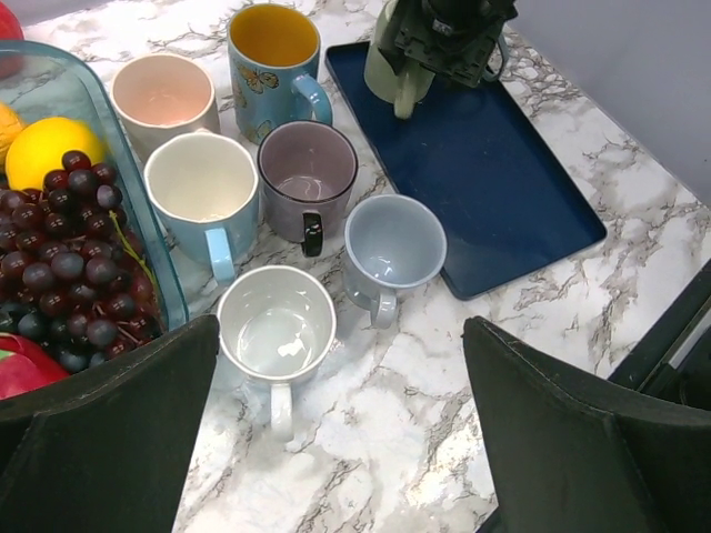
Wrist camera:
Question: What direction, left or right, puts the gripper in line with the light-blue glazed ceramic mug at (272, 41)?
Answer: Left.

Question: Compute the distance along the gripper's forward axis from the finger tips to the dark purple-grey mug at (307, 160).
Answer: 28.2 centimetres.

Question: how far ahead of the gripper tips is the light-blue glazed ceramic mug at (272, 41) along its axis
Answer: 36.6 centimetres in the pointing direction.

Question: How far is the dark purple-grey mug at (307, 160) laterally from where the fingertips are?
Answer: 4.5 centimetres to the left, approximately.

